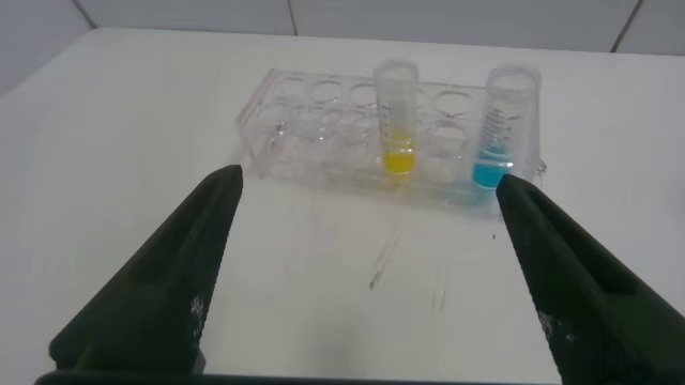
what is distance of the yellow tube @ <397, 118> to the camera
Measure in centimetres.
=> 26.2 cm
Please report the distance between the lens and the rack @ <321, 128>. Measure in centimetres.
=> 35.2 cm
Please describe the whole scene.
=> Two dark gripper fingers reach in from the left and right over a white tabletop with a few dark marks on it. Beyond them is a clear plastic rack holding two clear tubes, one with yellow liquid and one with blue liquid at the bottom. Grey panels are visible behind the table.
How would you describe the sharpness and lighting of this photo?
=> Slightly soft and hazy, evenly lit
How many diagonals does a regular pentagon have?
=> A regular pentagon has five diagonals.
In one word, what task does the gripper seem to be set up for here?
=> Tube-handling
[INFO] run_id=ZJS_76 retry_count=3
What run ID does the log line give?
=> ZJS_76
depth from camera for point <299, 92>
Measure in centimetres.
=> 41.1 cm
